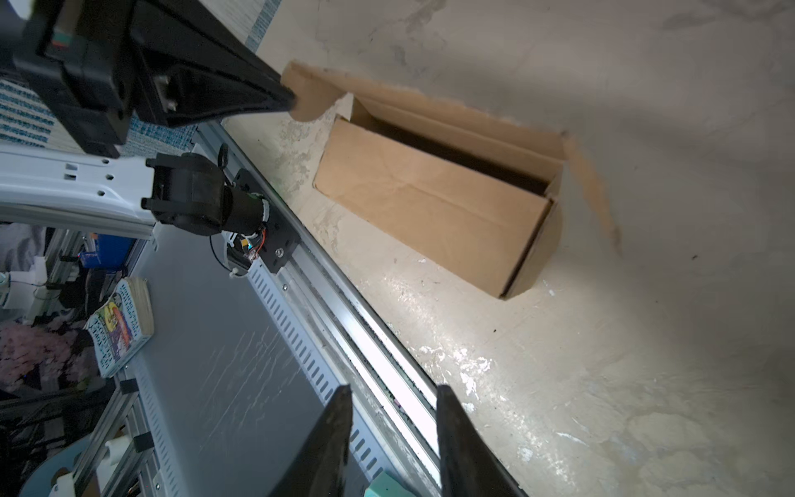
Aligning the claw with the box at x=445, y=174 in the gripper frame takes 3.0 cm right and 5.1 cm up.
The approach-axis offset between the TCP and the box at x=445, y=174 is 9.0 cm.
